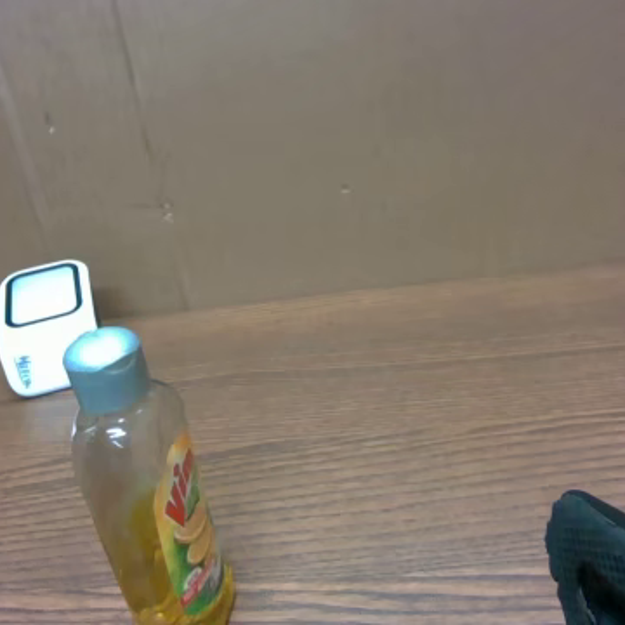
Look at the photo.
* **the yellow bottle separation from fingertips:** 6 inches
